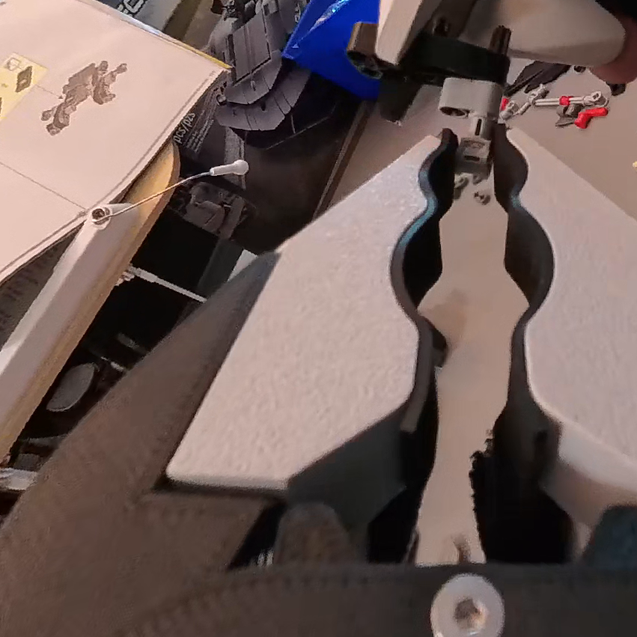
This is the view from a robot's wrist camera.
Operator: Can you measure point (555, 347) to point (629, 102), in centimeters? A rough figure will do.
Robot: 30 centimeters
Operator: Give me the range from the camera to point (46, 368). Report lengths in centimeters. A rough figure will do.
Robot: 44 centimeters
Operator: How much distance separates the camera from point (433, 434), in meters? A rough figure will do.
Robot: 0.32 meters
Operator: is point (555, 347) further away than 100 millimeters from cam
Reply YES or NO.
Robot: NO
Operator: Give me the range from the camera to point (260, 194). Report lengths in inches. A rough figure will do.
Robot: 24 inches
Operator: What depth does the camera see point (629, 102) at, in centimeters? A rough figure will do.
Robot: 30 centimeters
